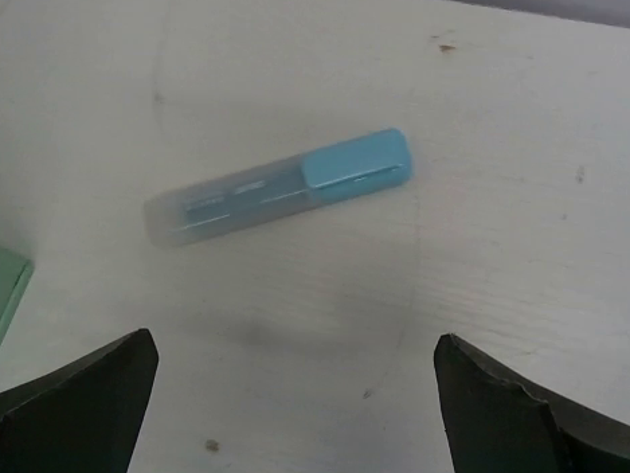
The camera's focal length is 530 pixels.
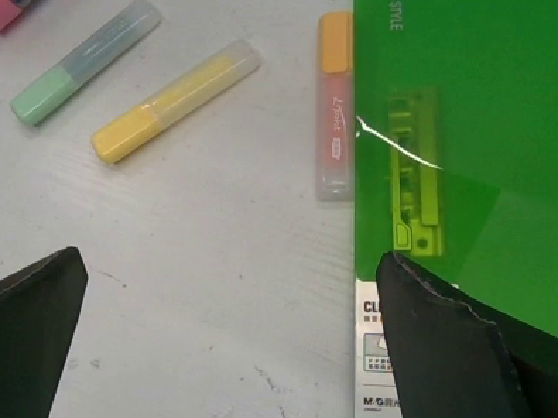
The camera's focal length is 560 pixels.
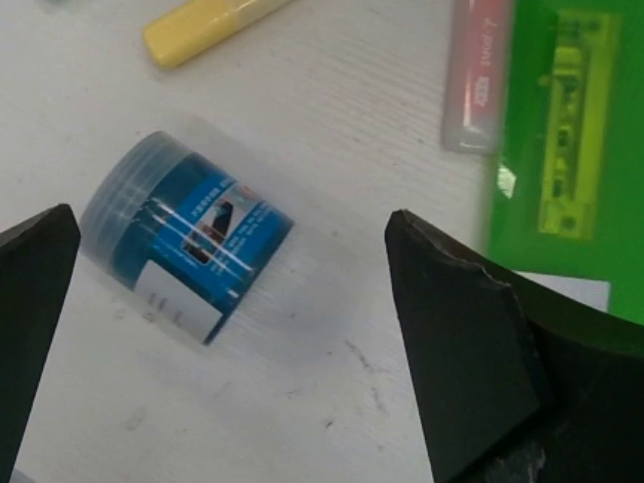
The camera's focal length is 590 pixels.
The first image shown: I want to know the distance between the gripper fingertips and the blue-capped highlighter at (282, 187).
Around 10.0cm.
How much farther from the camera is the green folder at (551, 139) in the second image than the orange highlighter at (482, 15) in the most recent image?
4.2cm.
